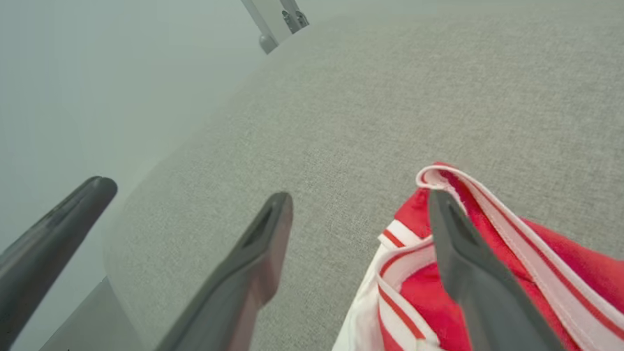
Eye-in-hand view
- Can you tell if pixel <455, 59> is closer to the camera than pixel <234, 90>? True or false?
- true
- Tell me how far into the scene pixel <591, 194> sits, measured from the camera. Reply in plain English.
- The range from the camera to pixel <591, 194> is 172 mm.
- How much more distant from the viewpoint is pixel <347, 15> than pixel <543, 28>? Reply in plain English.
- With pixel <543, 28> set to zero depth, pixel <347, 15> sits at 243 mm.
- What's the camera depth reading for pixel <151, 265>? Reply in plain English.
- From the viewpoint of this photo, pixel <151, 265> is 369 mm away.
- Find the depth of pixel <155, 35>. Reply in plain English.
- The estimated depth of pixel <155, 35> from the camera is 832 mm.
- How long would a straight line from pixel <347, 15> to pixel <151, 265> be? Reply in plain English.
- In the real scene, pixel <347, 15> and pixel <151, 265> are separated by 431 mm, point to point.
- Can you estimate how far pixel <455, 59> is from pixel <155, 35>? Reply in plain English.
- A string stretched from pixel <155, 35> to pixel <455, 59> would measure 756 mm.
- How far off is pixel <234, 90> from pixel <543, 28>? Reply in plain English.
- Going straight from pixel <543, 28> to pixel <234, 90> covers 417 mm.
